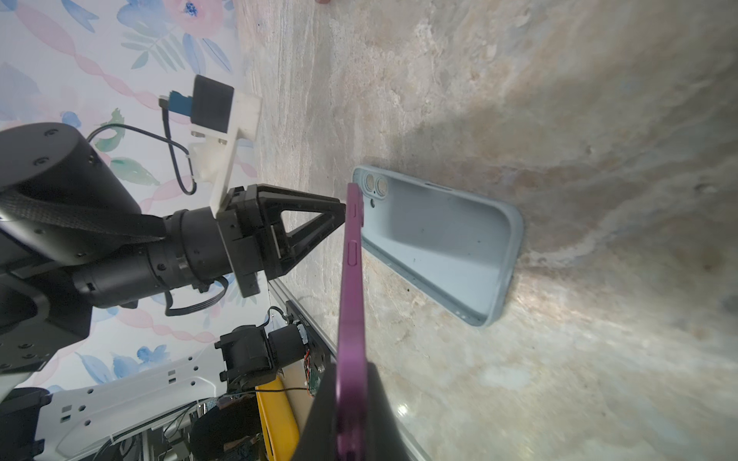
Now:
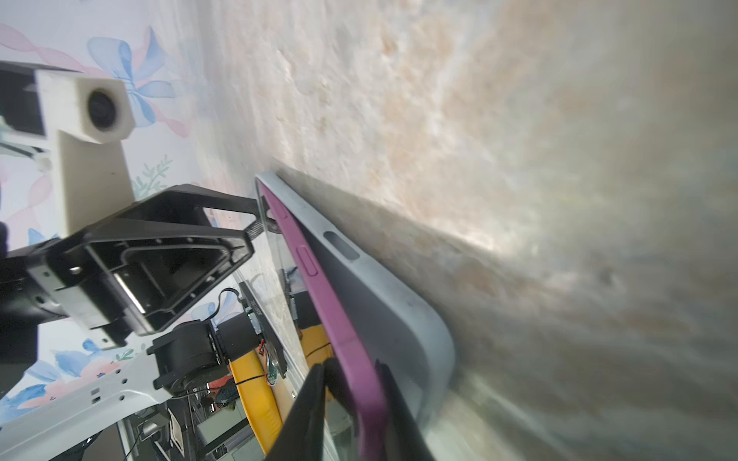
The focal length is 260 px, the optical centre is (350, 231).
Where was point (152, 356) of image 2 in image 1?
[219, 351]
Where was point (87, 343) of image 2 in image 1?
[141, 351]
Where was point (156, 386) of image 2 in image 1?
[221, 378]
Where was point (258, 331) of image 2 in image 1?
[305, 341]
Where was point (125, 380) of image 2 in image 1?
[196, 368]
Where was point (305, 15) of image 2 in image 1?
[417, 69]
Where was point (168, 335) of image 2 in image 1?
[230, 335]
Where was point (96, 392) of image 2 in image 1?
[172, 373]
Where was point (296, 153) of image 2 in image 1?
[393, 151]
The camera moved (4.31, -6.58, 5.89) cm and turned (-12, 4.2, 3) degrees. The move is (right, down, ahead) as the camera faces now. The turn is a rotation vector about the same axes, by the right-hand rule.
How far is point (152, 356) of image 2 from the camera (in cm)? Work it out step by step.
Same point in image 1: (219, 351)
Lens distortion: small, but non-square pixels can throw off triangulation
Estimated depth ≈ 36.0 cm
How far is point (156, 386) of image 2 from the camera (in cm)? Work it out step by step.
Same point in image 1: (221, 378)
Lens distortion: small, but non-square pixels can throw off triangulation
Estimated depth ≈ 34.2 cm
